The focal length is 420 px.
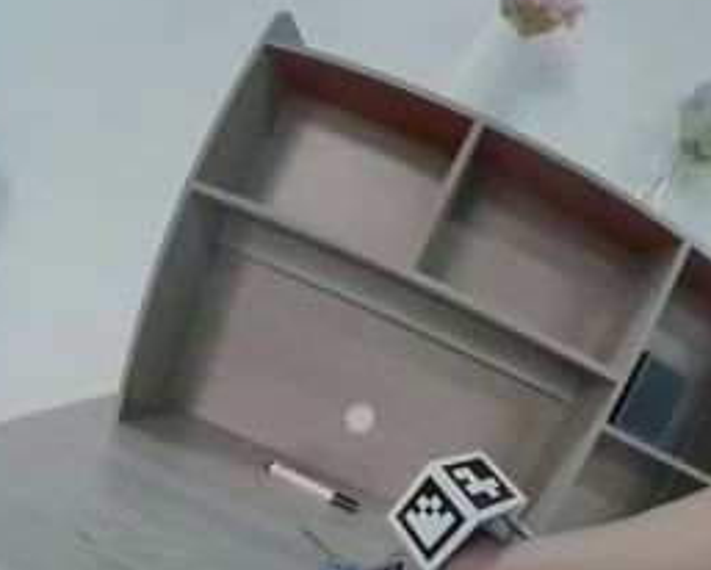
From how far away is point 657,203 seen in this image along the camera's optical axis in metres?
0.539

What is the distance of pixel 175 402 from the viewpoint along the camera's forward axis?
2.083ft

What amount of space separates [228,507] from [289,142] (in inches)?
20.24

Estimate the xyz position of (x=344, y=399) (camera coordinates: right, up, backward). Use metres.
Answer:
(-0.020, -0.167, -0.614)

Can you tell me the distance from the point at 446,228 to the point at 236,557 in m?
0.508

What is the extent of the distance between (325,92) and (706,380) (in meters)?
0.726

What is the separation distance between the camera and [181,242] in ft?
1.856

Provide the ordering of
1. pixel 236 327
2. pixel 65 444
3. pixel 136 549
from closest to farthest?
pixel 136 549 < pixel 65 444 < pixel 236 327

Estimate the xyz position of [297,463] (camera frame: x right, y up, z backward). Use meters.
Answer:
(-0.098, -0.265, -0.609)

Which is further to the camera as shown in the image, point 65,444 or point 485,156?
point 485,156

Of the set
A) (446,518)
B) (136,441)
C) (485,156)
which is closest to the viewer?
(446,518)

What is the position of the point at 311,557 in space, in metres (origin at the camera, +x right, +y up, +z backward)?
(-0.060, -0.280, -0.384)

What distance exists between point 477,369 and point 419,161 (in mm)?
314

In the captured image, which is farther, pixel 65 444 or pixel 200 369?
pixel 200 369

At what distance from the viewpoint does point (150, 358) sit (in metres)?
0.568

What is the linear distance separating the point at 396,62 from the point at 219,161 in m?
0.326

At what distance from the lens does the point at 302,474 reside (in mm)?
577

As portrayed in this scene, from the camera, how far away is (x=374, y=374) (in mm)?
611

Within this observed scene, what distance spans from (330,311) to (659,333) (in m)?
0.505

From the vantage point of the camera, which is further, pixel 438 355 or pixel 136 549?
pixel 438 355

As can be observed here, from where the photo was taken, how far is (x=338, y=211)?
0.647m

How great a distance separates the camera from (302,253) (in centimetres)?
62.7

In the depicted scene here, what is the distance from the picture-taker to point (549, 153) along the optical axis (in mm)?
490
